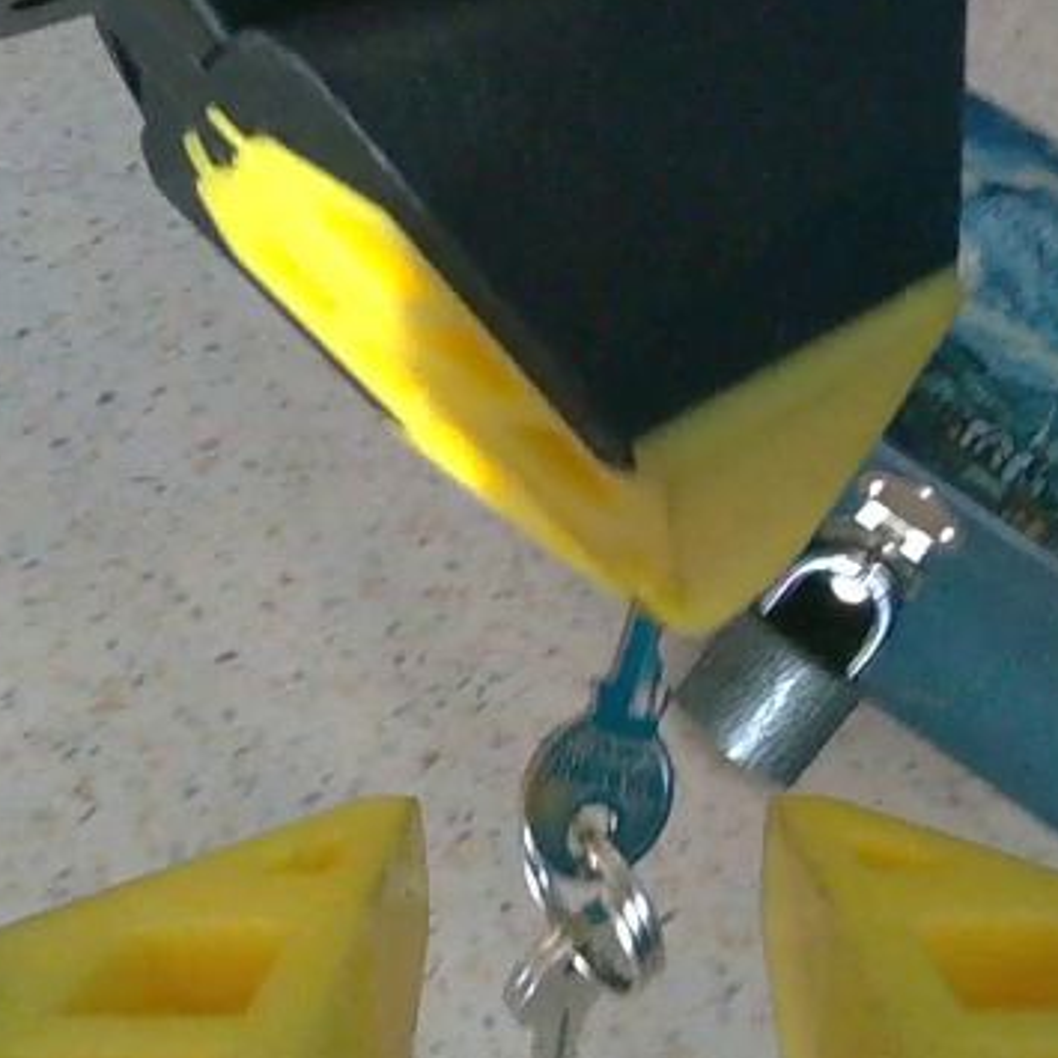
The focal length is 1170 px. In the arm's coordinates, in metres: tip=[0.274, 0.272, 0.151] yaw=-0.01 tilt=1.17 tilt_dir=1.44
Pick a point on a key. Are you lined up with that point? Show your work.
Key: at (603, 785)
Where the gripper would land if it went straight down: below the image
Error right in the image ≈ 0.005 m
Error up in the image ≈ 0.012 m
Image right, in the arm's axes = (cos(yaw), sin(yaw)) = (cos(-0.01), sin(-0.01)) = (1.000, -0.010)
Image up, in the arm's axes = (-sin(yaw), cos(yaw)) = (0.010, 1.000)
Move = error right * image right + error up * image up = 0.005 * (1.000, -0.010) + 0.012 * (0.010, 1.000) = (0.005, 0.012) m
Goal = tip + move = (0.274, 0.272) + (0.005, 0.012) = (0.279, 0.284) m
Length of the move = sqrt(0.005^2 + 0.012^2) = 0.013 m
Lined up (within 0.02 m)? 0.013 < 0.02, so yes
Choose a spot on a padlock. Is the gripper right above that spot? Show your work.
Padlock: at (788, 663)
Where the gripper would land if it went straight down: below the image
Error right in the image ≈ 0.073 m
Error up in the image ≈ 0.084 m
Image right, in the arm's axes = (cos(yaw), sin(yaw)) = (cos(-0.01), sin(-0.01)) = (1.000, -0.010)
Image up, in the arm's axes = (-sin(yaw), cos(yaw)) = (0.010, 1.000)
Move = error right * image right + error up * image up = 0.073 * (1.000, -0.010) + 0.084 * (0.010, 1.000) = (0.074, 0.083) m
Goal = tip + move = (0.274, 0.272) + (0.074, 0.083) = (0.348, 0.355) m
Length of the move = sqrt(0.074^2 + 0.083^2) = 0.111 m
Lined up (within 0.02 m)? 0.111 >= 0.02, so no
